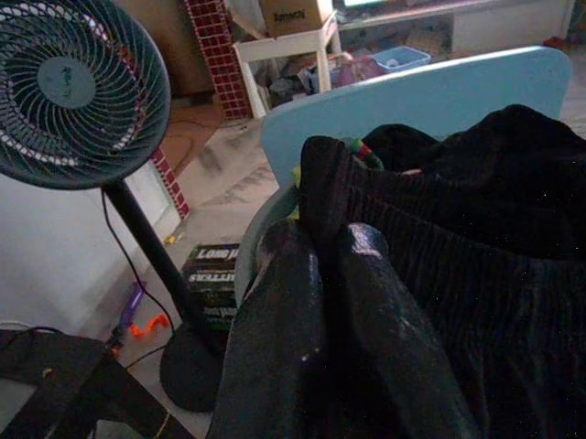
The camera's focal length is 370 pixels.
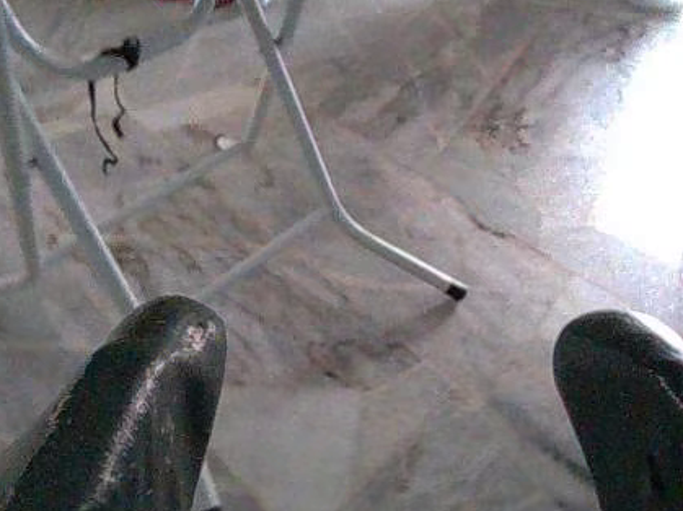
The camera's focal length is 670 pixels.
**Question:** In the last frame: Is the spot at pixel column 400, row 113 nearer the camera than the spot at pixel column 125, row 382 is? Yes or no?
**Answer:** no

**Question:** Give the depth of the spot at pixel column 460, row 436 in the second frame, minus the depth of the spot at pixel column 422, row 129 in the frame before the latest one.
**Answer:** 0.409 m

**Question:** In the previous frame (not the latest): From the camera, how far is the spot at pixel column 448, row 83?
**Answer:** 0.437 m

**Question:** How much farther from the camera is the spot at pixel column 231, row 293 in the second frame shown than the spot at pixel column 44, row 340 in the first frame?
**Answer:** 0.527 m

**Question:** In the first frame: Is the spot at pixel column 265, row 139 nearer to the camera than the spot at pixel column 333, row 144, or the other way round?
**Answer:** the spot at pixel column 333, row 144

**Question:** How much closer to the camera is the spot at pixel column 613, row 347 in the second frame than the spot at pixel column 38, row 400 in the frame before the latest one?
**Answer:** 0.362 m

